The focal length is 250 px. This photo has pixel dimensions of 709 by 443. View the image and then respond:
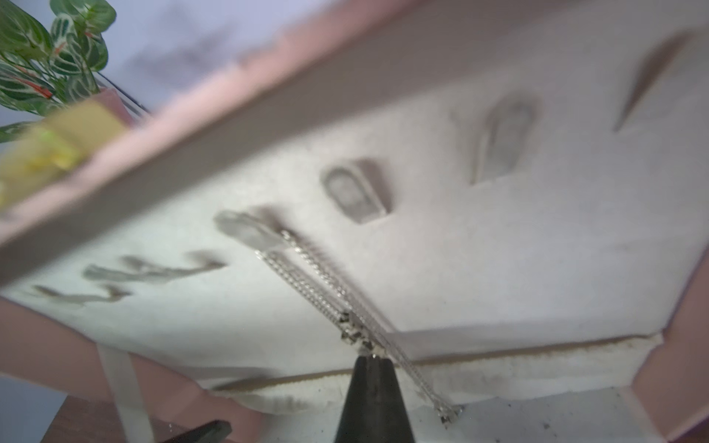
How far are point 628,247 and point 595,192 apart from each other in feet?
0.077

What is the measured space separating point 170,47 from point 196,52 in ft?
0.153

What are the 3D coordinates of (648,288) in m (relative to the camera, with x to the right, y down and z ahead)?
(0.083, 0.018, 0.072)

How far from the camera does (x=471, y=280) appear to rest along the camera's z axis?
0.078m

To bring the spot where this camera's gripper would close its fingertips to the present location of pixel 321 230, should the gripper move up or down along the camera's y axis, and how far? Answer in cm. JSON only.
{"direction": "up", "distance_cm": 4.9}

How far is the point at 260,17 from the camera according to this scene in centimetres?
38.8

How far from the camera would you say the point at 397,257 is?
0.073 meters

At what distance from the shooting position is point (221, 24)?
15.99 inches

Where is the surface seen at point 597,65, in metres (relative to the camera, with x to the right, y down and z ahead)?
(0.037, -0.024, 0.040)

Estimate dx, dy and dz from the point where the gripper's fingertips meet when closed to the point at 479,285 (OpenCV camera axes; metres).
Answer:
(0.036, -0.032, -0.016)

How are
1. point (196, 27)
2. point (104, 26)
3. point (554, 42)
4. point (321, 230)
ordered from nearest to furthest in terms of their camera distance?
point (554, 42) → point (321, 230) → point (104, 26) → point (196, 27)

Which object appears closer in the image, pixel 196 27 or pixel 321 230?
pixel 321 230

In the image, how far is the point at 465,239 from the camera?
0.064 metres

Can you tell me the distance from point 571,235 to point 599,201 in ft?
0.033

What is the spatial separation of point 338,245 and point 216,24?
516mm

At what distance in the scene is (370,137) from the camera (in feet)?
0.151

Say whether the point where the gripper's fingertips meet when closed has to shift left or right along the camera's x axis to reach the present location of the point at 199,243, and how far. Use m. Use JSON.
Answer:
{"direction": "left", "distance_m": 0.044}

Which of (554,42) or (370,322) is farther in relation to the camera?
(370,322)

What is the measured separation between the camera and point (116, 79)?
1.710 feet

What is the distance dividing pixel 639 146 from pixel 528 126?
2.1cm

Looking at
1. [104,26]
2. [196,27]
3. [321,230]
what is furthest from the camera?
[196,27]

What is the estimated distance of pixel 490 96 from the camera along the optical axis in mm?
42

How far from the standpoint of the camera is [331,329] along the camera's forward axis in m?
0.109

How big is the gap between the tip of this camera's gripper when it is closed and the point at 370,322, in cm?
1.4

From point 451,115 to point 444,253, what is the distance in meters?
0.037

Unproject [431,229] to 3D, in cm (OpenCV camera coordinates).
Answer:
(1.7, 0.1, 6.2)

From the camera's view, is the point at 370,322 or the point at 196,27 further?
the point at 196,27
